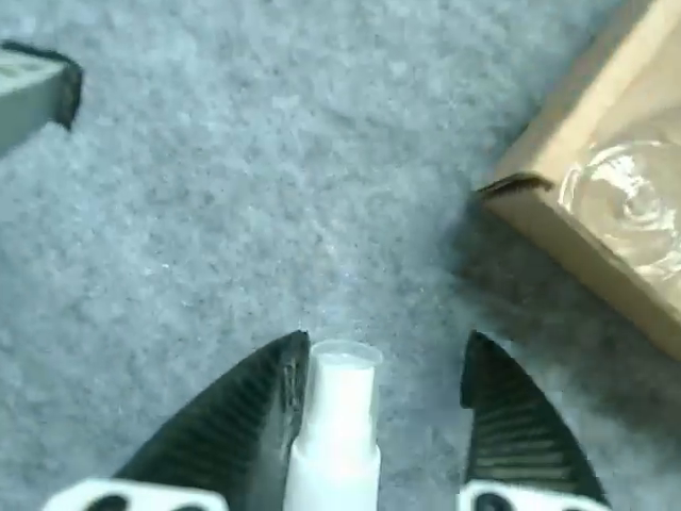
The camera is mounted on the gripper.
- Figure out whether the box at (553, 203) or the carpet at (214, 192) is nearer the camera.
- Between the carpet at (214, 192) and the box at (553, 203), the one that comes first in depth is the box.
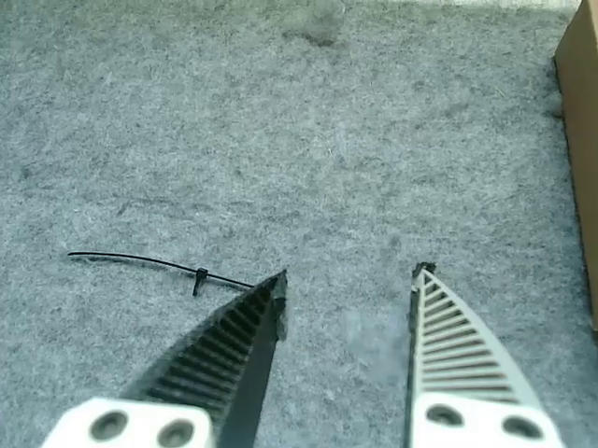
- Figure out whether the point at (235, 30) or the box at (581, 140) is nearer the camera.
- Between the box at (581, 140) and the point at (235, 30), the one that comes first in depth is the box at (581, 140).
